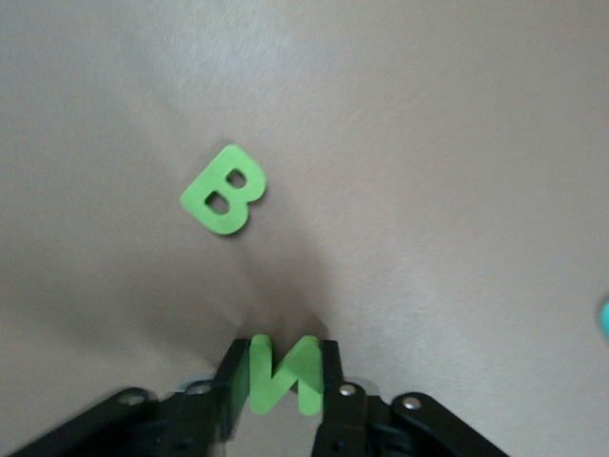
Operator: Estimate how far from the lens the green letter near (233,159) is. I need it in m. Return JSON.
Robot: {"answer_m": 0.138}
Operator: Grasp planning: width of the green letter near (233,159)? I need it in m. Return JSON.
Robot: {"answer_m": 0.031}
